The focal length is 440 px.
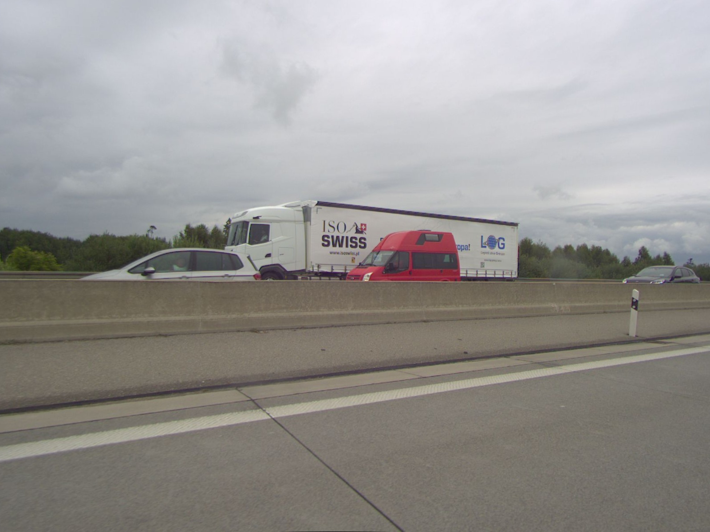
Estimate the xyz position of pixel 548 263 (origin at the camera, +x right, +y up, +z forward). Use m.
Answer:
(31.57, 0.46, 72.91)

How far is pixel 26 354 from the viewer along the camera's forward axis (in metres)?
5.62

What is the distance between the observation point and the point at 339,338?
783 centimetres

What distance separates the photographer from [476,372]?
6.47m

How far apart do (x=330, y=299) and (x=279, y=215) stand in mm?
10450

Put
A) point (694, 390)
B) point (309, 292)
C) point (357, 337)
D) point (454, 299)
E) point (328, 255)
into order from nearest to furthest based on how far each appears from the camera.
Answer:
point (694, 390) → point (357, 337) → point (309, 292) → point (454, 299) → point (328, 255)

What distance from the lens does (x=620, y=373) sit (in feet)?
21.9

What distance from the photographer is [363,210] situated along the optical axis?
2060 cm

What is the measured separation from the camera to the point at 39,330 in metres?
6.21

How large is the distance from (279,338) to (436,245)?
11512 millimetres

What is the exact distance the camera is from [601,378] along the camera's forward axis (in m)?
6.20

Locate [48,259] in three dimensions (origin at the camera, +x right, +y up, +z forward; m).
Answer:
(-18.91, 0.39, 26.17)

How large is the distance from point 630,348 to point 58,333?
402 inches

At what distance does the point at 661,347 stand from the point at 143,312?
9.87 meters

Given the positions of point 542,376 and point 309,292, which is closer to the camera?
point 542,376

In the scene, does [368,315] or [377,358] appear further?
[368,315]

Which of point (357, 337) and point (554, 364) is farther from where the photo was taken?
point (357, 337)

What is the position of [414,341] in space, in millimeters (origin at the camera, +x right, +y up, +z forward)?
(1094, -1356, 8185)

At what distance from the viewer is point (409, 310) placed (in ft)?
32.2

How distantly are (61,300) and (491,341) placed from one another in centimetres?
760

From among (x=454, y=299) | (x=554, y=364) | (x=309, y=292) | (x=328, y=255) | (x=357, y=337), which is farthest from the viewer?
(x=328, y=255)

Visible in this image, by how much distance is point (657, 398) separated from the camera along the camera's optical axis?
5.38 m

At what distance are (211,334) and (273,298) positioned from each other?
140 centimetres
